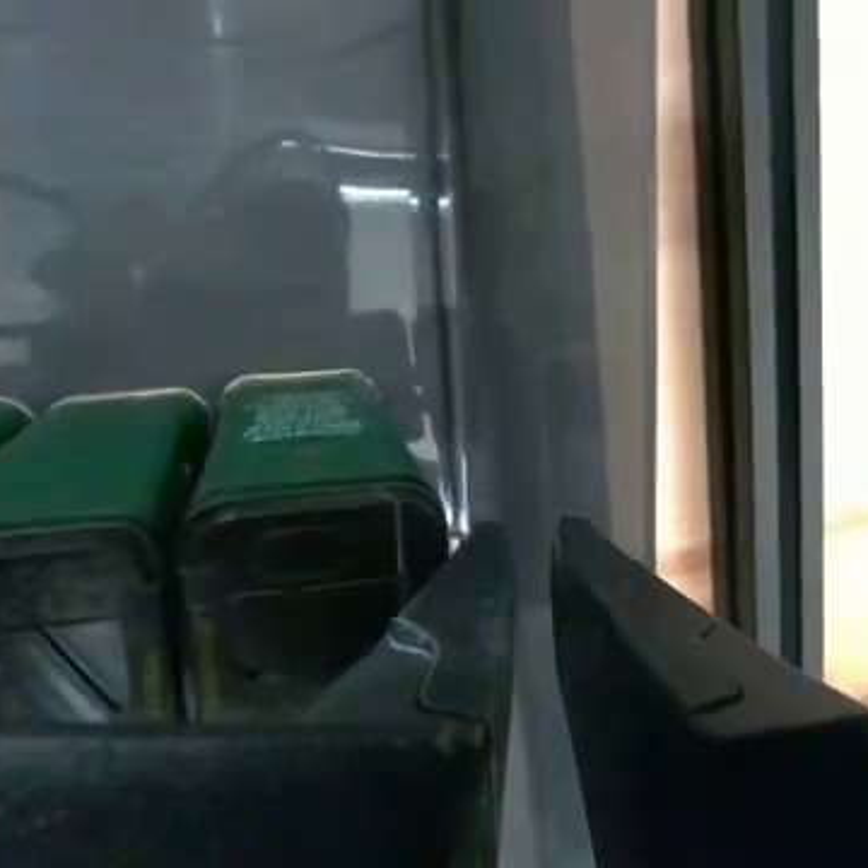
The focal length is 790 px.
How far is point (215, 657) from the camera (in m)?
0.098
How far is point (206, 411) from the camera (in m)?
0.170
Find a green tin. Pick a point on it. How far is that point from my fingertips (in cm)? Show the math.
Where the fingertips would meet: at (544, 566), depth ≈ 10.9 cm
Green tin: at (317, 526), depth ≈ 9.9 cm
Forward = object depth - fingertip depth = 9.9 - 10.9 = -1.0 cm
Right of the fingertips ≈ -3.0 cm
Down from the fingertips ≈ -0.7 cm
Distance = √(forward² + right² + down²) = √((-1.0)² + (-3.0)² + (-0.7)²) = 3.2 cm
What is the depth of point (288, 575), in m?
0.099
